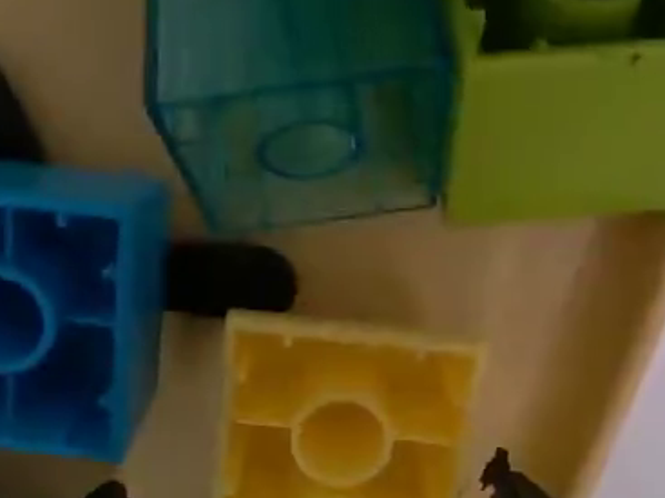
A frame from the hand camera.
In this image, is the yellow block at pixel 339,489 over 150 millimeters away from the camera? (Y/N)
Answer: N
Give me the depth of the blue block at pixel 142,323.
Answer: 9.0 centimeters, roughly.
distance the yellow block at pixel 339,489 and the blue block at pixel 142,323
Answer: Looks like 3.4 centimeters.
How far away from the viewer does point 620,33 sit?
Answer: Approximately 7.8 centimeters.
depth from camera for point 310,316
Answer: 11.0 centimeters.
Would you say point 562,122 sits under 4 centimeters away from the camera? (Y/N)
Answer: N
